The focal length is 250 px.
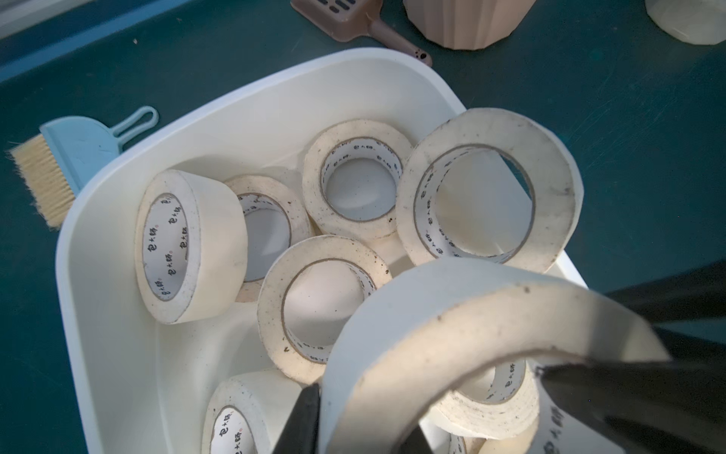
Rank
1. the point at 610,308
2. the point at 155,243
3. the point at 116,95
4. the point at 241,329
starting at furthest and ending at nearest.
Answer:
the point at 116,95 > the point at 241,329 > the point at 155,243 > the point at 610,308

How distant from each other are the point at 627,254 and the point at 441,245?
0.217 metres

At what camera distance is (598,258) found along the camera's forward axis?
261mm

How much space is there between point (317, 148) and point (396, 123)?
8.1cm

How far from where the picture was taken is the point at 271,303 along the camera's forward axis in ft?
0.617

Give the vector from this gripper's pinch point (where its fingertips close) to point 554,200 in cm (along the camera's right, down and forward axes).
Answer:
(10.9, -6.9, 4.7)

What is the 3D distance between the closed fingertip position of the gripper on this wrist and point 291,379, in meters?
0.118

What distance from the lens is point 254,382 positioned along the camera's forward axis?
0.584 ft

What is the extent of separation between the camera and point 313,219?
0.237 metres

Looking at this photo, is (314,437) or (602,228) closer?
(314,437)

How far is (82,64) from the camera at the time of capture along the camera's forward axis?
1.033 feet

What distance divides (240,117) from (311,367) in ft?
0.653

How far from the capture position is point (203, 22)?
0.322 m

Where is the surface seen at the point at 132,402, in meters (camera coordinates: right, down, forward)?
(-0.165, 0.112, 0.183)

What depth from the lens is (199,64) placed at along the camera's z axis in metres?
0.312

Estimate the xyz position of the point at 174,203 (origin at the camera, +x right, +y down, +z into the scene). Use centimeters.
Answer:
(-15.8, -2.6, 21.6)

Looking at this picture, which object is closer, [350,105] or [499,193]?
[499,193]

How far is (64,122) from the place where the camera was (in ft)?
0.961

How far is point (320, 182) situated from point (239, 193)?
7.8cm

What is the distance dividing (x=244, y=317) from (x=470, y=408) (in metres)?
0.211

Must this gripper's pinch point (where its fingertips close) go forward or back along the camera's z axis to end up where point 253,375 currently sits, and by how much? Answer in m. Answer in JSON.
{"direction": "forward", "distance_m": 0.091}

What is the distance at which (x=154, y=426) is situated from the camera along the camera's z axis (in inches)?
7.57

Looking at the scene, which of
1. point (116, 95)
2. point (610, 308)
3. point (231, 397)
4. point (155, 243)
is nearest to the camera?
point (610, 308)

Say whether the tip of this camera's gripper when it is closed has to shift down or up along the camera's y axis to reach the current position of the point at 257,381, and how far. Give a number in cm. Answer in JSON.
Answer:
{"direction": "down", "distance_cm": 4.5}

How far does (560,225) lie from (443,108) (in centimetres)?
11.9

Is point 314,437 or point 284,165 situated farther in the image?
point 284,165

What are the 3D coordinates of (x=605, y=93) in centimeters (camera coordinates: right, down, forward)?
(28.1, -15.4, 29.0)
